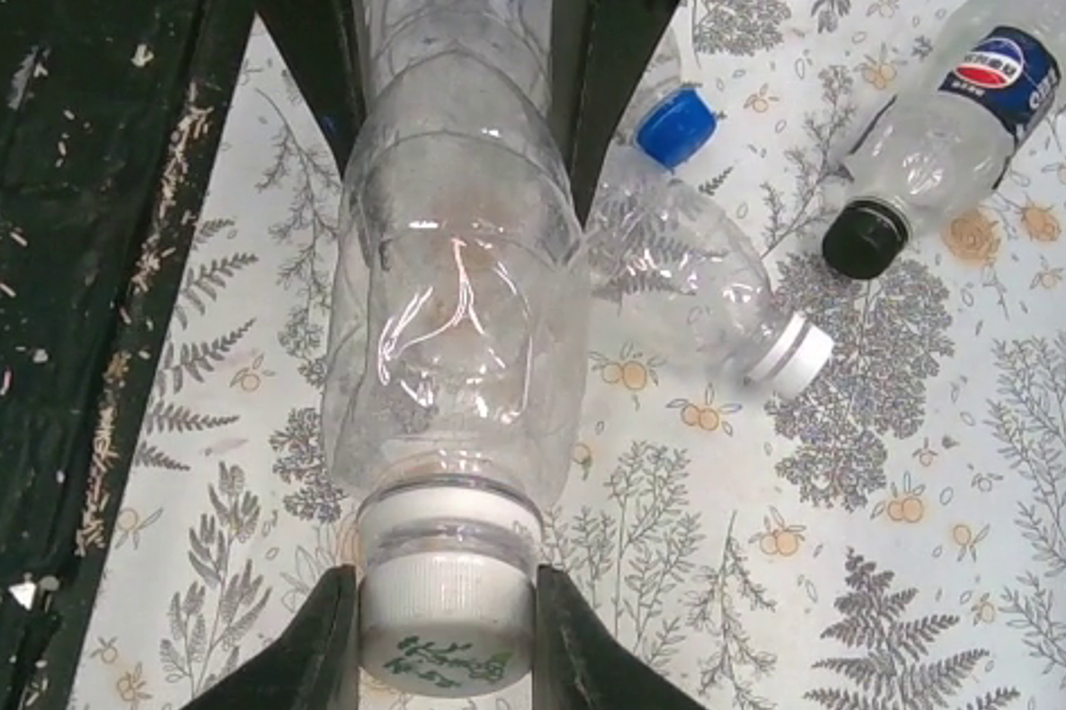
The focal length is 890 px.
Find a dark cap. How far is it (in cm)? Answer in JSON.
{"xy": [864, 240], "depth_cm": 36.8}
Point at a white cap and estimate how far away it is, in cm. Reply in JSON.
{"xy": [801, 352], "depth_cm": 34.0}
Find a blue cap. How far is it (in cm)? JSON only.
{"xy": [679, 127], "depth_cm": 36.2}
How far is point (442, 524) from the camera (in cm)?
13.8
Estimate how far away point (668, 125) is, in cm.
36.1
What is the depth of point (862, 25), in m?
0.439
